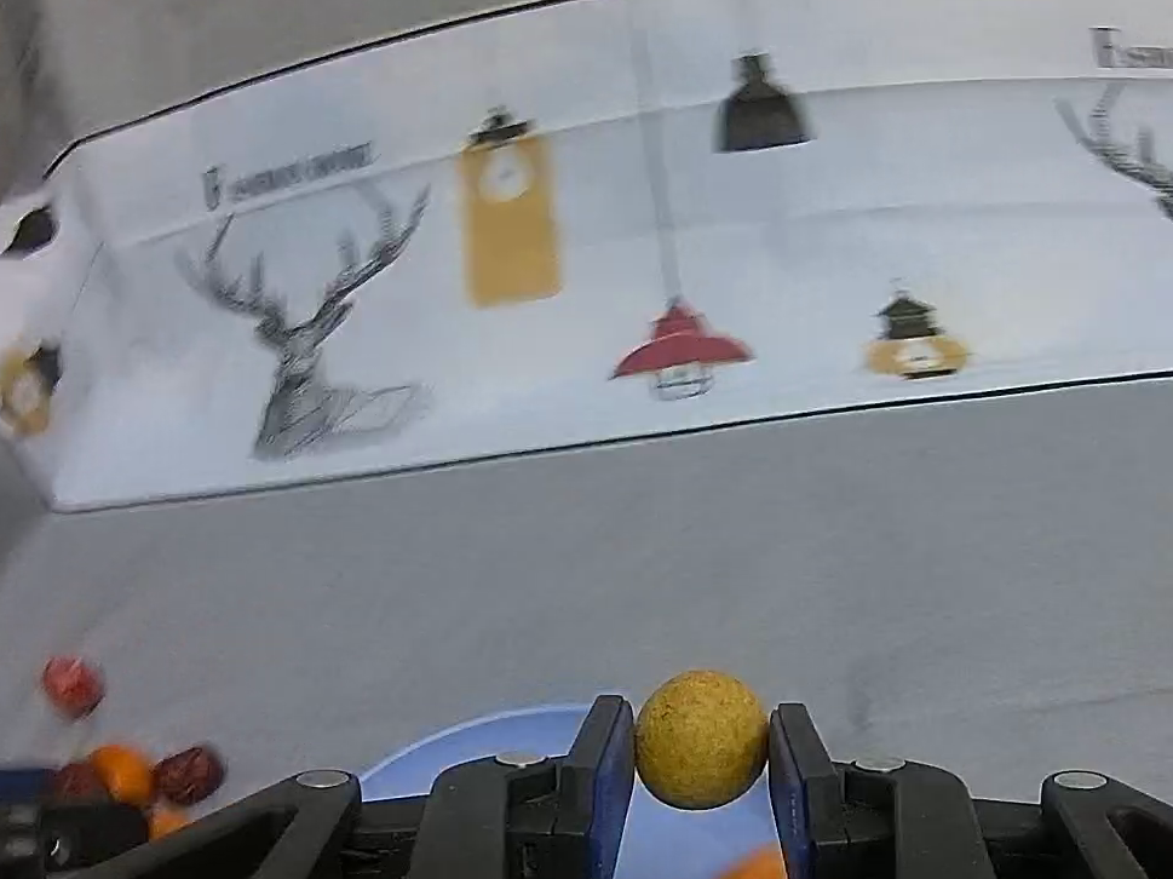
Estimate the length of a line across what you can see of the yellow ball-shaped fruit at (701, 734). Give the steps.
Actual span: about 2.2 cm
Edge pixels: (701, 670), (701, 809)
Span in pixels = 809 - 670 = 139 px
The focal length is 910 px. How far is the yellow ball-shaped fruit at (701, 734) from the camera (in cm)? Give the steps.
Depth = focal length * actual span / span in pixels = 910 * 2.2 / 139 = 14.4 cm
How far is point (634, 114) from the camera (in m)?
0.54
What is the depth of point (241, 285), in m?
0.57
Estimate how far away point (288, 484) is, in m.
0.51
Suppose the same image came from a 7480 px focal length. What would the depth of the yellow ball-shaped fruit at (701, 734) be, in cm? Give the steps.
Depth = focal length * actual span / span in pixels = 7480 * 2.2 / 139 = 118.4 cm
